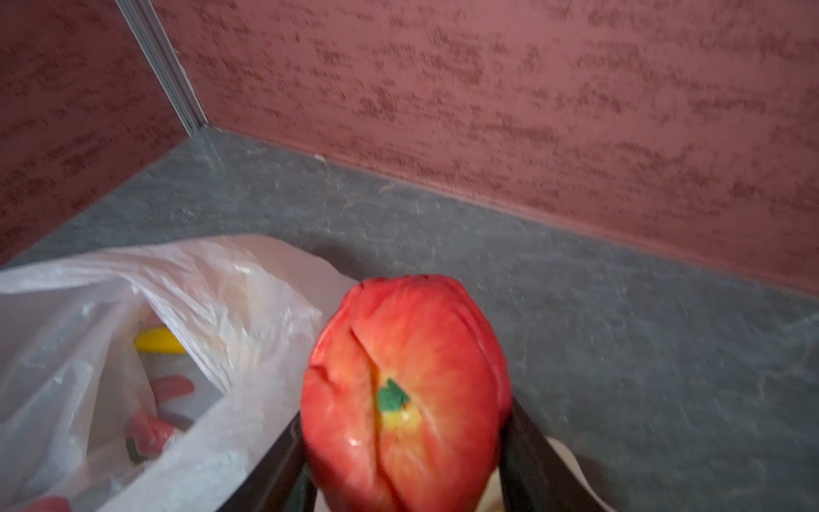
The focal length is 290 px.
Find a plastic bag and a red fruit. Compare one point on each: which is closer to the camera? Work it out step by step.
Plastic bag: at (66, 367), depth ~ 22.1 cm
Red fruit: at (408, 390), depth ~ 7.5 cm
Depths: 7.5 < 22.1
Answer: red fruit
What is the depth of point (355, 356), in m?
0.079
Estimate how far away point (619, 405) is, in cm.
32.1
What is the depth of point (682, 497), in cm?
27.5
